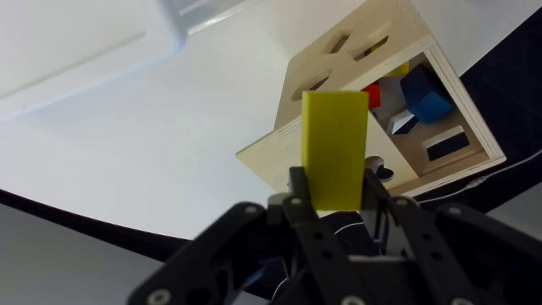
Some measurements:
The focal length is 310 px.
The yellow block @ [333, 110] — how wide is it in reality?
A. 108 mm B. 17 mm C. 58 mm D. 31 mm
D.
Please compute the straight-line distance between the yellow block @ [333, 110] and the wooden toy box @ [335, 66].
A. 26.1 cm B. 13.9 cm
B.
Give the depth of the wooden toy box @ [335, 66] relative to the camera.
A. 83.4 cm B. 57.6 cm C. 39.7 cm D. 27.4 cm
D.
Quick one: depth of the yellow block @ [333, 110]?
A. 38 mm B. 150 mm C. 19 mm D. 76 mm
B.
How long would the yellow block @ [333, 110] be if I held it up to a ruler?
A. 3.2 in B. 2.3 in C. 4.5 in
B.
